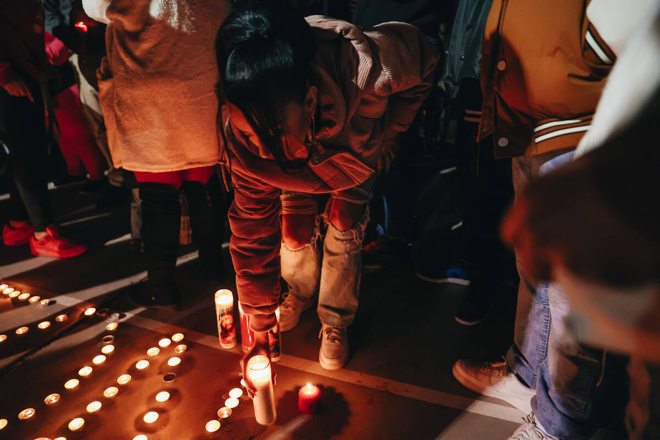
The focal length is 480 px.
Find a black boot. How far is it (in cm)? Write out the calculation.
Location: (159, 243)
Endpoints: (158, 304), (161, 184)
Apparent size = √((161 - 158)² + (304 - 184)²) = 120 px
Actual size ≈ 45.4 cm
Depth = focal length · actual size / apparent size = 480 · 45.4 / 120 = 181.6 cm
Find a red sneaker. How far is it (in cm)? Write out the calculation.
Location: (55, 245)
Endpoints: (29, 241), (86, 249)
Apparent size = √((86 - 29)² + (249 - 241)²) = 58 px
Actual size ≈ 27.9 cm
Depth = focal length · actual size / apparent size = 480 · 27.9 / 58 = 230.9 cm
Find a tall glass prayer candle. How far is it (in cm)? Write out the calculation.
Location: (262, 390)
Endpoints: (257, 356), (267, 424)
Apparent size = √((267 - 257)² + (424 - 356)²) = 69 px
Actual size ≈ 19.0 cm
Depth = focal length · actual size / apparent size = 480 · 19.0 / 69 = 132.2 cm
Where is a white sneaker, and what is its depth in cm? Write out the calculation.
Location: (494, 383)
Endpoints: (454, 364), (531, 399)
Apparent size = √((531 - 454)² + (399 - 364)²) = 85 px
Actual size ≈ 26.4 cm
Depth = focal length · actual size / apparent size = 480 · 26.4 / 85 = 149.1 cm
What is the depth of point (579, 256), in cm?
62.1
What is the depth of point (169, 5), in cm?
142.5
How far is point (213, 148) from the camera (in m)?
1.64
